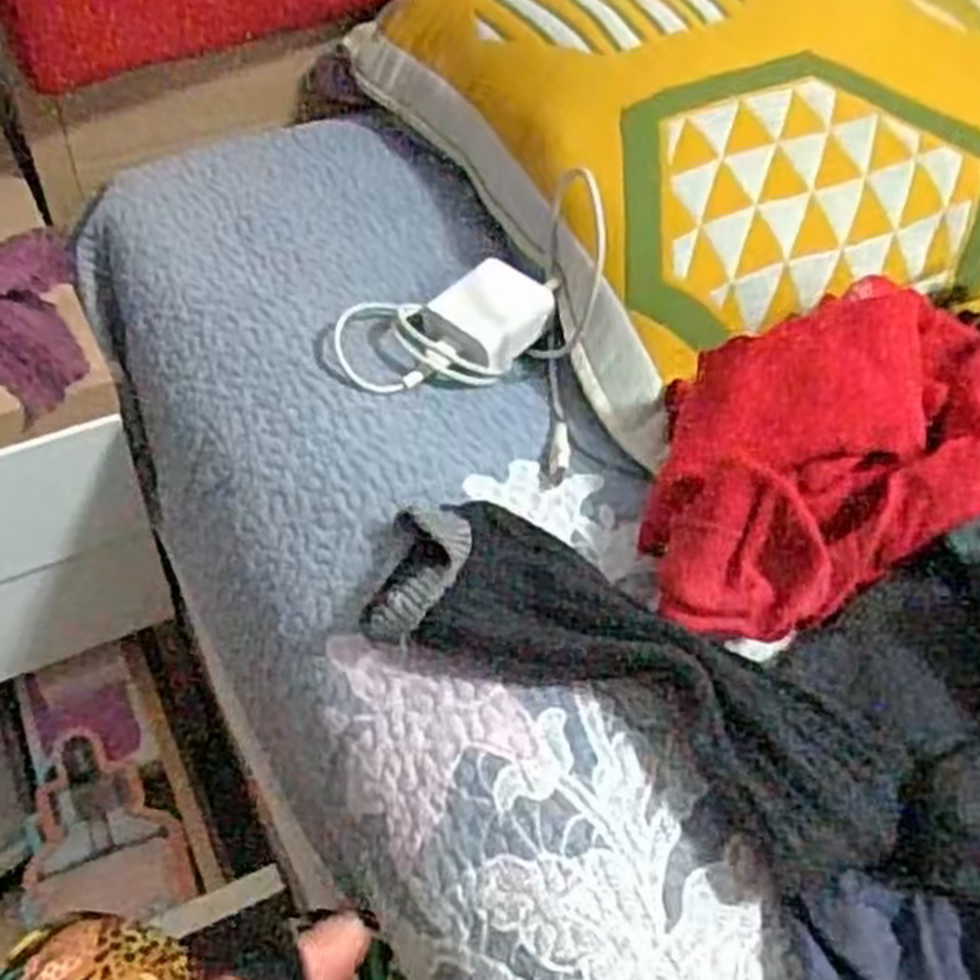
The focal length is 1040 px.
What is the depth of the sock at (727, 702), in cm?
37.7
